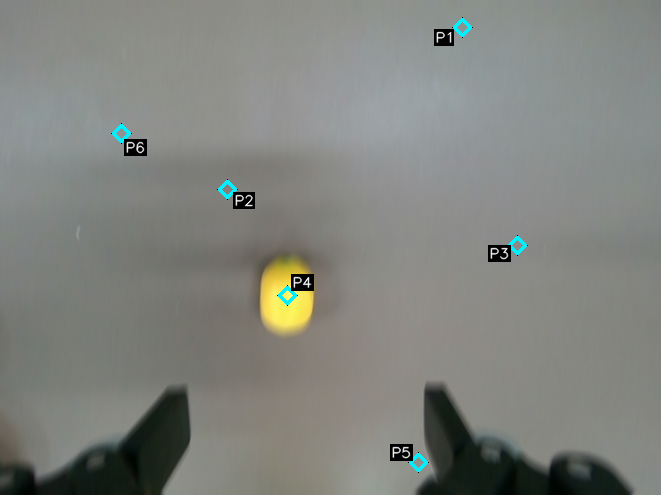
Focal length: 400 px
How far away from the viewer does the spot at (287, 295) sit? Around 42.8 centimeters
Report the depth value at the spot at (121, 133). Around 44.0 centimeters
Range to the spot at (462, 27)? Around 41.5 centimeters
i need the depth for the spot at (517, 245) Around 47.9 centimeters
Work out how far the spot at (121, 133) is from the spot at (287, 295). Around 25.8 centimeters
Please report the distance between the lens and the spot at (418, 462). Around 56.4 centimeters
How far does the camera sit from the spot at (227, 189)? Around 45.8 centimeters
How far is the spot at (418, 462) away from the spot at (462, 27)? Around 55.7 centimeters
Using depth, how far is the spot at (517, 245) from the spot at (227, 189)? Around 35.0 centimeters
